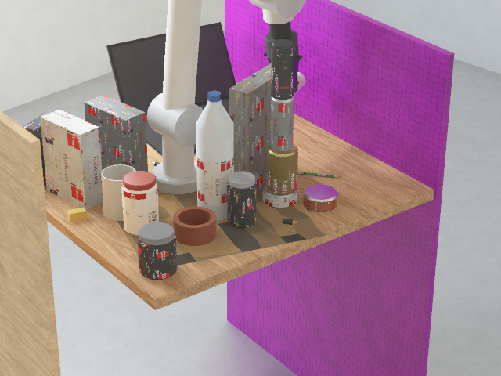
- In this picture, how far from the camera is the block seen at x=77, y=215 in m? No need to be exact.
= 2.9
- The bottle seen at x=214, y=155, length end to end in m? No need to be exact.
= 0.3
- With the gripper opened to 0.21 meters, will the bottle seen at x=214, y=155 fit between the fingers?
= yes
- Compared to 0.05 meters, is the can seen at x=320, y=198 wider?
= yes
